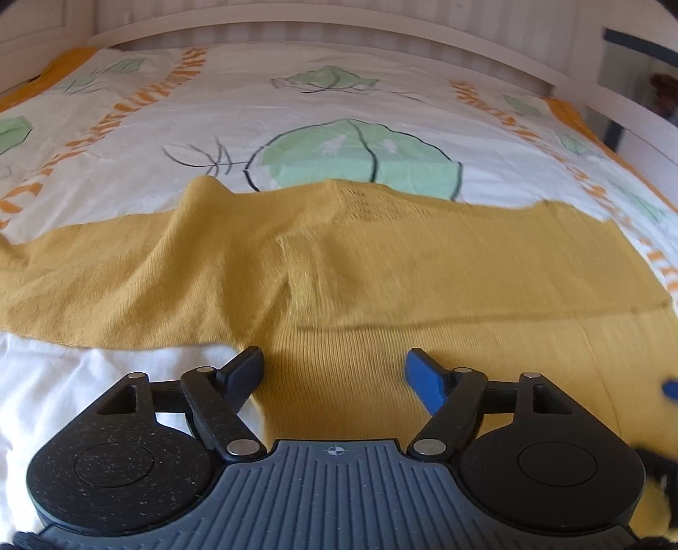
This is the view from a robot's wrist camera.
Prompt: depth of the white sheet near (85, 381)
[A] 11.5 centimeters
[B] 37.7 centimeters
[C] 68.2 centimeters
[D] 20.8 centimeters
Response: A

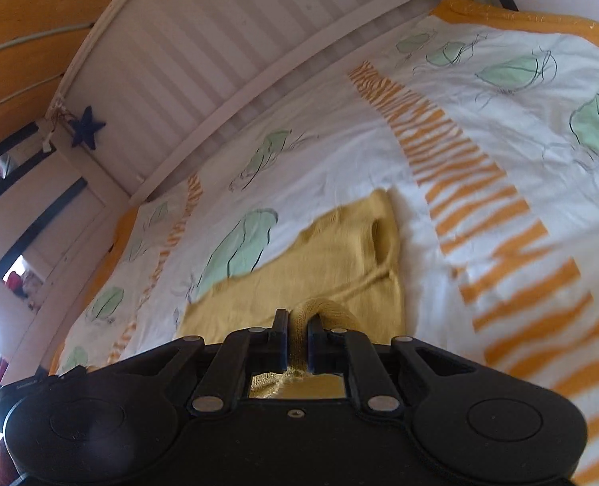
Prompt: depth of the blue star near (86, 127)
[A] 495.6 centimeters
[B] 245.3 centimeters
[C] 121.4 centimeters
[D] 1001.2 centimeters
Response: C

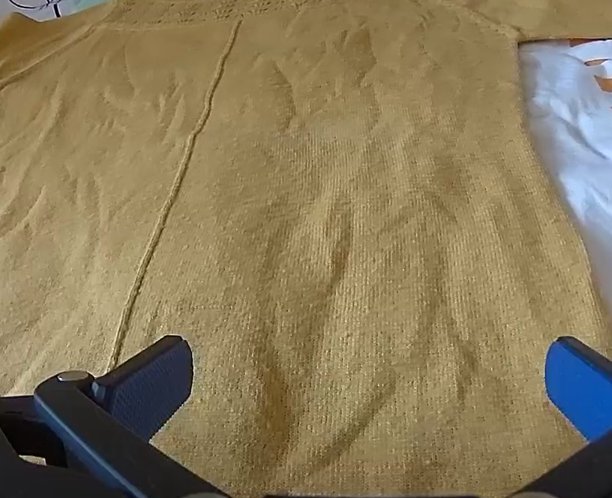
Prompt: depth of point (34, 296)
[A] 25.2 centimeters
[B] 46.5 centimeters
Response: A

